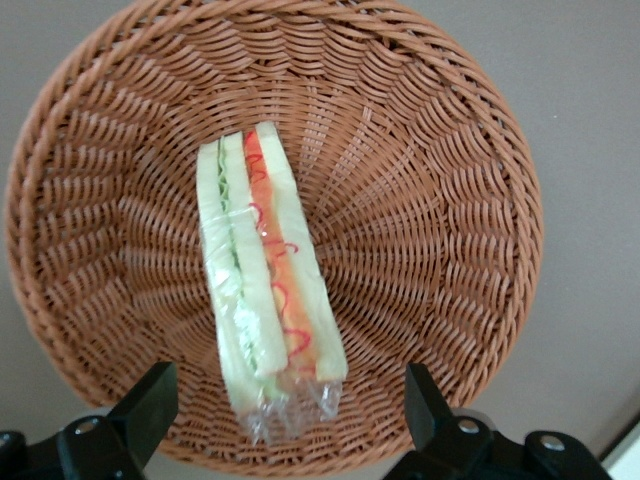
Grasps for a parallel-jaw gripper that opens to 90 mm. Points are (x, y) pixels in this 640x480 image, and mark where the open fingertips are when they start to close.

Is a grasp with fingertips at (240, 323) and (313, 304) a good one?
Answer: No

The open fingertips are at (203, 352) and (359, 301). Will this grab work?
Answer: Yes

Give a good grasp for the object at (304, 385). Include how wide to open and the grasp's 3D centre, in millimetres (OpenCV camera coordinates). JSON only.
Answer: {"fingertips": [[188, 346], [358, 270]], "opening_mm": 88, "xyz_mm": [-24, 30, 180]}

